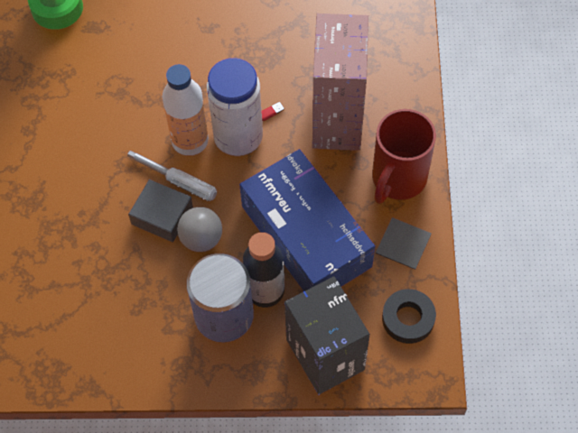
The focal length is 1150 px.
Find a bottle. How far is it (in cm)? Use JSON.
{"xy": [184, 111], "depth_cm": 144.0}
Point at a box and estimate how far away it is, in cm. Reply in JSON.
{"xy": [340, 80], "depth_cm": 138.9}
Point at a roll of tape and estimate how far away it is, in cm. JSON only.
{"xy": [415, 303], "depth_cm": 142.0}
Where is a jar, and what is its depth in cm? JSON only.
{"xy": [235, 106], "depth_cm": 142.5}
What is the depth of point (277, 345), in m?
1.42
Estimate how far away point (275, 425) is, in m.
2.02
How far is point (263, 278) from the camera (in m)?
1.36
